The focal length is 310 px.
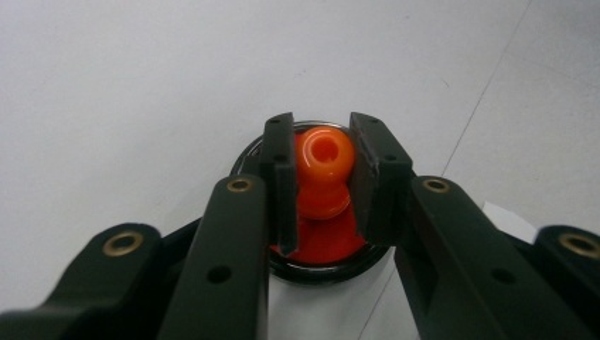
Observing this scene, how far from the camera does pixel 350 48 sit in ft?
0.575

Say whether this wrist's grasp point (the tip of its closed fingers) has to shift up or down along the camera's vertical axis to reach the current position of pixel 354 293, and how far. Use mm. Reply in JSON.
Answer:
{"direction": "down", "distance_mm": 50}

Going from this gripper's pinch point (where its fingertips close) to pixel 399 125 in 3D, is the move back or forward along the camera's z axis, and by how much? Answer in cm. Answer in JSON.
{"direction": "forward", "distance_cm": 4.2}

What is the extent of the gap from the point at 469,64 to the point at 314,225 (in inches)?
5.36

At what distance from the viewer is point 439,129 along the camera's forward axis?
149 mm

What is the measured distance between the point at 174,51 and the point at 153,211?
0.314 feet

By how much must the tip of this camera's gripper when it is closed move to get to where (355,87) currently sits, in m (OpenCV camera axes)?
(0.025, -0.039, 0.054)

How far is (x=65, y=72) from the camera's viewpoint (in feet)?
0.535

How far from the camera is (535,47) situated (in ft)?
0.586

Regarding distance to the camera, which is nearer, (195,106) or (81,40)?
(195,106)

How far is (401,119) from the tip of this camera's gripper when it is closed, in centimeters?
6.6

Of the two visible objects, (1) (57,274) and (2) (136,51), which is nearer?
(1) (57,274)

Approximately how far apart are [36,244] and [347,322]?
12.3 centimetres

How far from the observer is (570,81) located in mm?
166

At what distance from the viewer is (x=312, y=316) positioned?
109 mm

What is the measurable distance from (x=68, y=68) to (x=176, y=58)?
5.7cm

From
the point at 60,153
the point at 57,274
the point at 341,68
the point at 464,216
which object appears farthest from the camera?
the point at 341,68

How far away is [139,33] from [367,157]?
166mm

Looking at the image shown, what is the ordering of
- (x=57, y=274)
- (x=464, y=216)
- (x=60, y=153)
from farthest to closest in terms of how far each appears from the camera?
(x=60, y=153), (x=57, y=274), (x=464, y=216)

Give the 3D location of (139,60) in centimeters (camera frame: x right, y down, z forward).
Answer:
(-8.9, -6.1, 16.8)

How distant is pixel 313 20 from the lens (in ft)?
0.613

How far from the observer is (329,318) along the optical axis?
0.109 meters

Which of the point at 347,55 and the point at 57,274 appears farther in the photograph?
the point at 347,55

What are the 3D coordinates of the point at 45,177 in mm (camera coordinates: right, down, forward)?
(-111, 3, 133)

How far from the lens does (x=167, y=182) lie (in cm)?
13.3

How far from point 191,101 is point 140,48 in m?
0.052

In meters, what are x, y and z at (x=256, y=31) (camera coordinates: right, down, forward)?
(-0.026, -0.082, 0.181)
